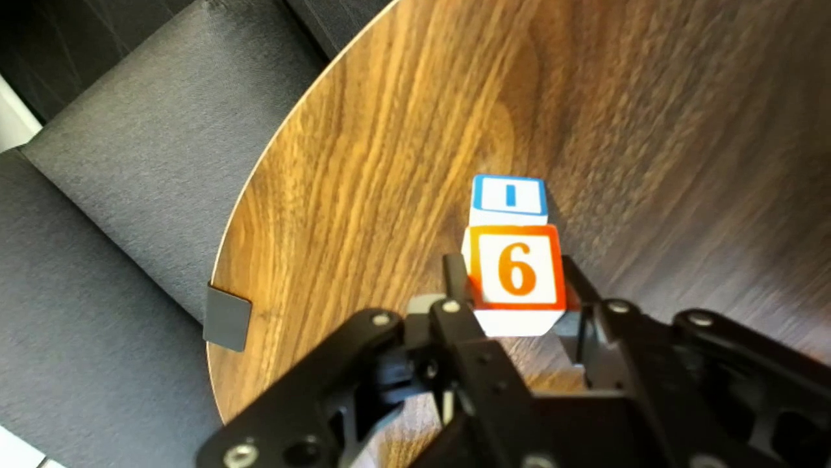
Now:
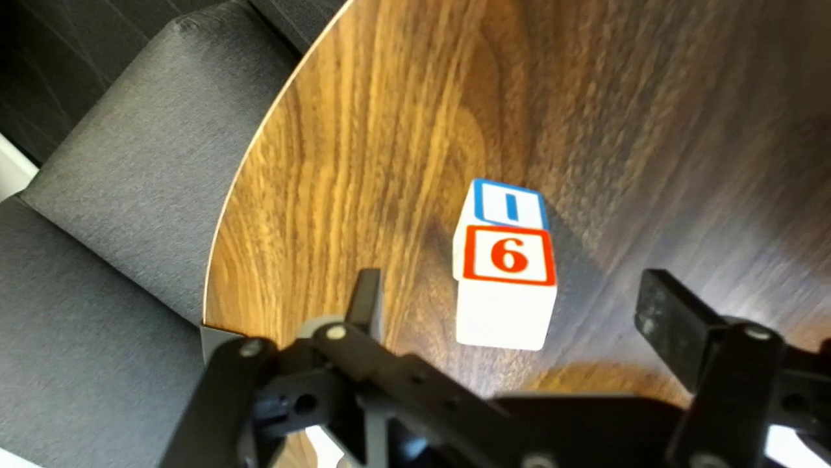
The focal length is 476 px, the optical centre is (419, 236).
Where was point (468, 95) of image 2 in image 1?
[507, 91]
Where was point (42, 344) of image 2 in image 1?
[21, 301]
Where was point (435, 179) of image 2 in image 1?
[462, 168]
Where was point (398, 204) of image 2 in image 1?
[422, 188]
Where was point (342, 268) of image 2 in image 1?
[357, 245]
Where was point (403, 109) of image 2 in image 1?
[443, 96]
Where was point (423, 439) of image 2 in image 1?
on the gripper
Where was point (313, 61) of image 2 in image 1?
[366, 39]
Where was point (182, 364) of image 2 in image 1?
[159, 339]
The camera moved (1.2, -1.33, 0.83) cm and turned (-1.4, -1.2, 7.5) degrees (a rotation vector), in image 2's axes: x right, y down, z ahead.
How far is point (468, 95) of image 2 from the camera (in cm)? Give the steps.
Match in image 1: (507, 91)
Lens distortion: small
Without the rotation = (507, 91) rotated by (1.4, 1.2, -7.5) degrees = (497, 67)
Disparity in x = 497 - 468 = 29 px
Pixels from centre = 497 - 419 = 78 px
Depth = (focal length × move right - pixels from centre × move ahead) / disparity = (476 × 1.2 - 78 × 0.83) / 29 = (571.2 - 64.74) / 29 = 506.46 / 29 = 17.5 cm
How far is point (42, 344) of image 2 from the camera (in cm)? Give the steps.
Match in image 1: (21, 301)
Lens distortion: small
Without the rotation = (21, 301) rotated by (1.4, 1.2, -7.5) degrees = (50, 338)
Disparity in x = 50 - 42 = 8 px, too small to triangulate
Depth ≈ 105.6 cm
